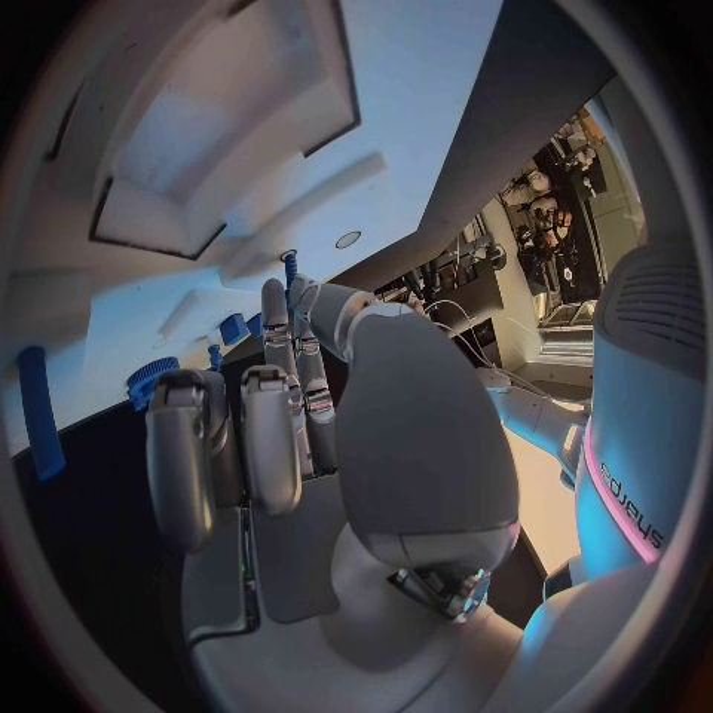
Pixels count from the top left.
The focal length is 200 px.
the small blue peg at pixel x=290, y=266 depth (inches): 4.7
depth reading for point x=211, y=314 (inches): 5.3
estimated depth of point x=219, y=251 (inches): 3.4
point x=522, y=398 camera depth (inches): 14.2
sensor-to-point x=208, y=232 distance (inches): 2.0
